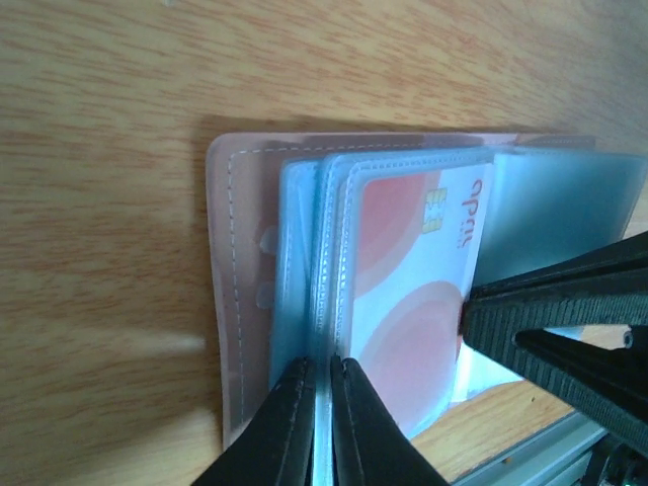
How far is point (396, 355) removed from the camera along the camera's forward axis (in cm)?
11.0

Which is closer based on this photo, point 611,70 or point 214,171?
point 214,171

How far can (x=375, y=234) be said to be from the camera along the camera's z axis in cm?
9.0

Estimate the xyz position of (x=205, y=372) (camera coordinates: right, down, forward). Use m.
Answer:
(-0.026, 0.030, 0.090)

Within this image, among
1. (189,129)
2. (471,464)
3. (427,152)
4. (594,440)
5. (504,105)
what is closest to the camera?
(189,129)

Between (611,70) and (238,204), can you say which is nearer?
(238,204)

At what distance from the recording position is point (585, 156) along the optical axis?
0.136 m

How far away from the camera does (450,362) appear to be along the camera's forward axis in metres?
0.130

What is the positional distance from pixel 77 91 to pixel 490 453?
227mm

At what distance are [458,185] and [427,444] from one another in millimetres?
112

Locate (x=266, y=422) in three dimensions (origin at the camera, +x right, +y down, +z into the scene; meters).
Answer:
(-0.009, 0.030, 0.064)

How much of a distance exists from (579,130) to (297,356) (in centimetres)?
14.5

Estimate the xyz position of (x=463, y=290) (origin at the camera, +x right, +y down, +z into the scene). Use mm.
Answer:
(44, 15, 123)

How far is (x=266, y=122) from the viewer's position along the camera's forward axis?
8.1 centimetres

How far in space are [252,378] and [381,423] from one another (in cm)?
4.1

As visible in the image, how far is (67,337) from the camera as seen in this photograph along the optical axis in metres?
0.072

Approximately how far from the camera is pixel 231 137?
3.04 inches

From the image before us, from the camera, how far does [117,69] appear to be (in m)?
0.064

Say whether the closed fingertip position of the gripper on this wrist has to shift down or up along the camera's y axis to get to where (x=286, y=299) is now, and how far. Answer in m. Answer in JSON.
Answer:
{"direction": "up", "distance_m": 0.021}

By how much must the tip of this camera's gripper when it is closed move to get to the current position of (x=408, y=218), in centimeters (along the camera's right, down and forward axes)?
(2.0, -3.9, 0.0)

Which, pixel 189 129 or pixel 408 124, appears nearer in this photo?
pixel 189 129

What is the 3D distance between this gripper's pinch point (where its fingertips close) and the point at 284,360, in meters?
0.013

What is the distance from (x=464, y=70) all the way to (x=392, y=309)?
0.226ft

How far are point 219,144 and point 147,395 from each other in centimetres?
5.5

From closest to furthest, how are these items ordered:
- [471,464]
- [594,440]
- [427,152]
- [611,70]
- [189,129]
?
[189,129] → [427,152] → [611,70] → [471,464] → [594,440]

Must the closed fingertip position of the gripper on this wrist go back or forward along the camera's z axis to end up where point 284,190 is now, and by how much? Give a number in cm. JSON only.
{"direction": "back", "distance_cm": 1.8}

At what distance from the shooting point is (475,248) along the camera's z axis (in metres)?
0.120
